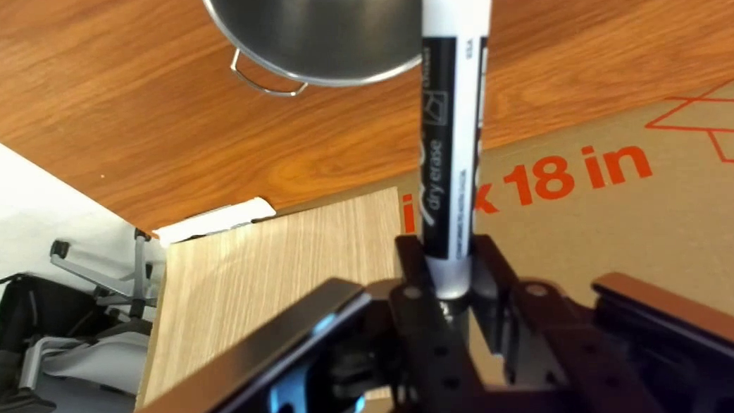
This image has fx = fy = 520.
I'm trying to figure out if the spot at pixel (x=566, y=134) or the spot at pixel (x=375, y=34) is closer to the camera. Which? Tell me briefly.
=> The spot at pixel (x=375, y=34) is closer to the camera.
What is the direct line distance between the spot at pixel (x=408, y=94) and the spot at pixel (x=372, y=151)? Tell me briefly.
=> Just about 5.8 centimeters.
Work out how far the spot at pixel (x=407, y=266) is from the camera's viewpoint. Tell me briefly.
=> I'd estimate 14.7 centimeters.
Let me know the depth of the spot at pixel (x=372, y=151). Tell me briefly.
=> Approximately 35.6 centimeters.
Who's closer to the camera, the spot at pixel (x=408, y=94) or the spot at pixel (x=404, y=257)? Tell me briefly.
=> The spot at pixel (x=404, y=257) is nearer the lens.
How much distance lies between the spot at pixel (x=404, y=257) and the spot at pixel (x=566, y=134), point to point? Tell me briefly.
=> I get 22.0 centimeters.
If I'm looking through this camera, how far away is the spot at pixel (x=165, y=63)? Tell me briefly.
=> It's 29.4 centimeters away.
